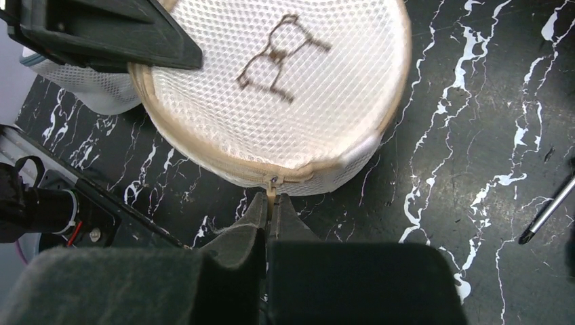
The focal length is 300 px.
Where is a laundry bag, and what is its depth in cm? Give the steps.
Position in the image: (276, 116)
Edges: (140, 97), (399, 97)
Apparent size = 399 − 140 = 259 px
True size ≈ 14.3 cm
Distance = focal length × true size / apparent size = 300 × 14.3 / 259 = 16.6 cm
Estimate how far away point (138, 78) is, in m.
0.169
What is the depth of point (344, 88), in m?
0.160
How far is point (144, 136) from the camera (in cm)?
41.8
